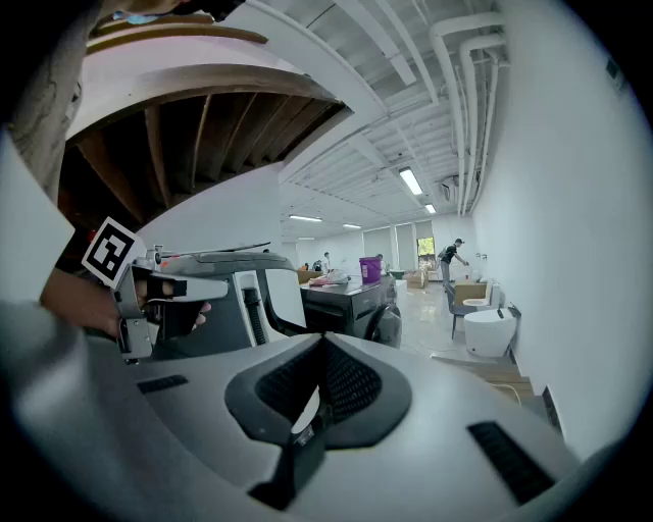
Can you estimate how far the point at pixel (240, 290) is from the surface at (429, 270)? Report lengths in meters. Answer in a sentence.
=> That's roughly 5.53 meters.
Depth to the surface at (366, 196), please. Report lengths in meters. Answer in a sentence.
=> I'd estimate 3.82 meters.
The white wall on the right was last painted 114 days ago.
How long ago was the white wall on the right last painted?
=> It was last painted 114 days ago.
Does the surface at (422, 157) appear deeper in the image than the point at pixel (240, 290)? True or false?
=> true
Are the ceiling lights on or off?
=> They are on.
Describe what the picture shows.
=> It is a wide fisheye view of a bright white room with a gripper in the foreground, a hand holding a device on the left, and a person standing in the background.
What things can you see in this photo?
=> There is a purple container on a table, a chair, a person in a cap, white overhead pipes, lights and a black-and-white square marker.
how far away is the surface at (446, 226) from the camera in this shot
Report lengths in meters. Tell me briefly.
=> Approximately 4.06 meters.
